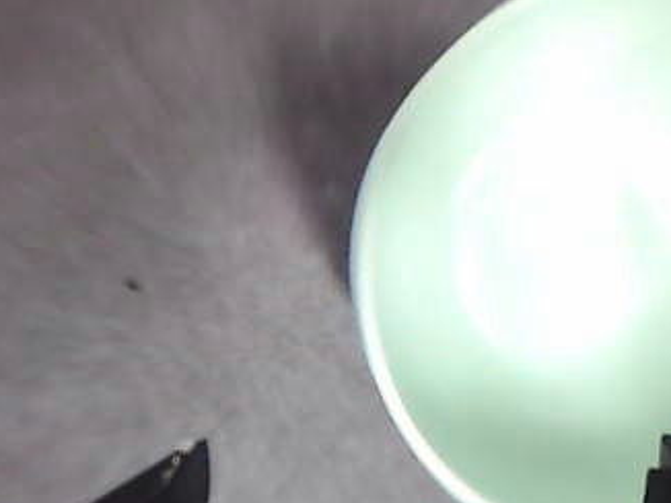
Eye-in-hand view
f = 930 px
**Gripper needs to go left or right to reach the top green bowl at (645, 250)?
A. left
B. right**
B

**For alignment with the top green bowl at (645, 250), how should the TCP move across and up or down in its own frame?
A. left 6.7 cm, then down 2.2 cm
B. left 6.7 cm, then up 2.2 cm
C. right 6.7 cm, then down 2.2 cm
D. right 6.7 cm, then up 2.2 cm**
C

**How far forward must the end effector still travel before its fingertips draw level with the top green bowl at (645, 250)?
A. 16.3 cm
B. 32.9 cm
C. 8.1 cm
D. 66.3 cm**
A

